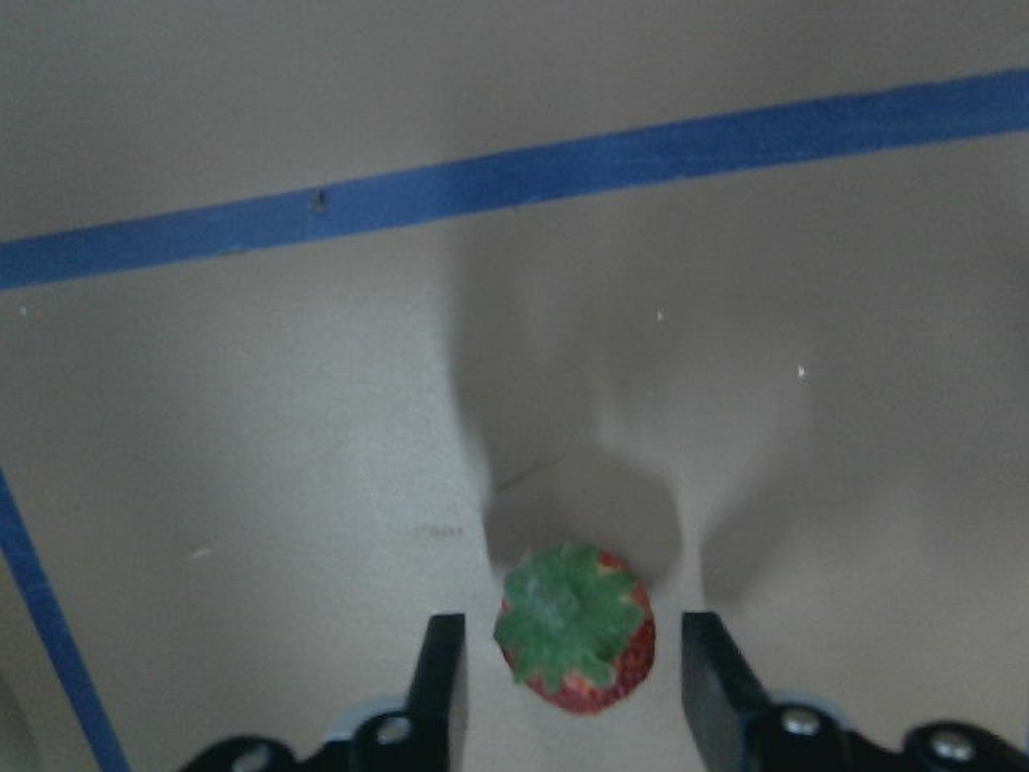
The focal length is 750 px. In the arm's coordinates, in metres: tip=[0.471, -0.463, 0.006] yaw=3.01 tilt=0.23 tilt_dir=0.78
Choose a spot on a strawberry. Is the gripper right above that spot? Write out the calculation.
Strawberry: pixel (573, 631)
Going straight down, the gripper lands at: (573, 657)
Error right in the image ≈ 0.001 m
Error up in the image ≈ 0.020 m
Image right, in the arm's axes = (cos(yaw), sin(yaw)) = (cos(3.01), sin(3.01)) = (-0.991, 0.131)
Image up, in the arm's axes = (-sin(yaw), cos(yaw)) = (-0.131, -0.991)
Move = error right × image right + error up × image up = 0.001 × (-0.991, 0.131) + 0.020 × (-0.131, -0.991) = (-0.004, -0.020) m
Target = tip + move = (0.471, -0.463) + (-0.004, -0.020) = (0.467, -0.483) m
Distance to move = √((-0.004)² + (-0.020)²) = 0.02040 m
Lined up (within 0.02 m)? 0.02040 ≥ 0.02, so no
